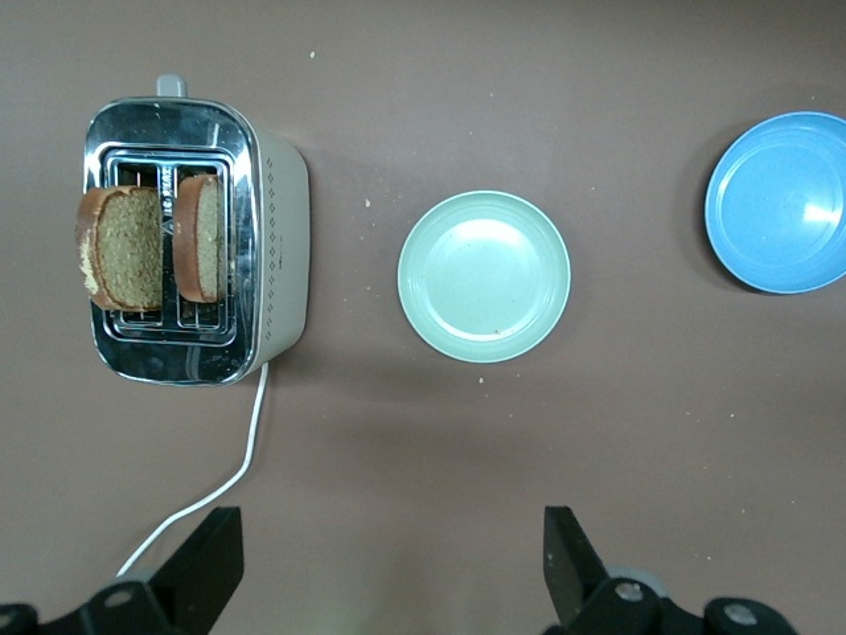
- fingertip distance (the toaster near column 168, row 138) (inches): 16
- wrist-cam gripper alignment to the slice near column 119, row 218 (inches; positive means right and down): -10, -5
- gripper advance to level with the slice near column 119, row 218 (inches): 10
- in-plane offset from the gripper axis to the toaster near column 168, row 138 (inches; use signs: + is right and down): -8, -8
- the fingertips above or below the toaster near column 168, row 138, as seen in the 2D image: below
